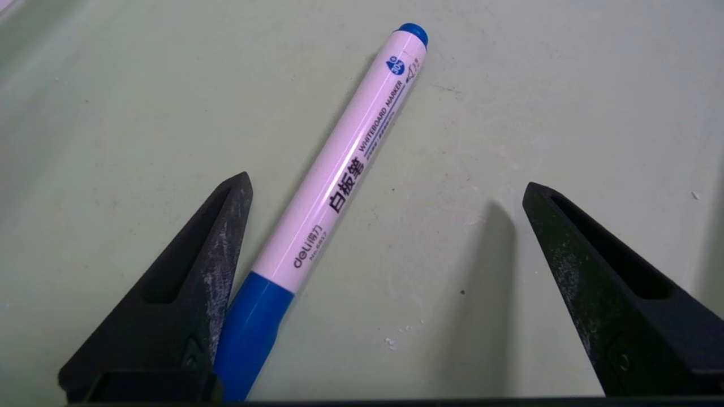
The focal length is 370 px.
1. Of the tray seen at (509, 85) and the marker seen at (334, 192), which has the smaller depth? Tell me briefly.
The marker.
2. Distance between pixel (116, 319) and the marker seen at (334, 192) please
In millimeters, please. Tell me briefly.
58 millimetres
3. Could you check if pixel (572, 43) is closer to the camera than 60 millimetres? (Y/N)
N.
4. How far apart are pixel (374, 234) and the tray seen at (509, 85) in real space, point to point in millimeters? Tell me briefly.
Looks like 74 millimetres.
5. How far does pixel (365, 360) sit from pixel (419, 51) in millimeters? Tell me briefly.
Close to 97 millimetres.
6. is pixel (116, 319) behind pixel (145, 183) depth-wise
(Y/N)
N.
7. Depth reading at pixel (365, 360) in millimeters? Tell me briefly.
Maybe 104 millimetres.
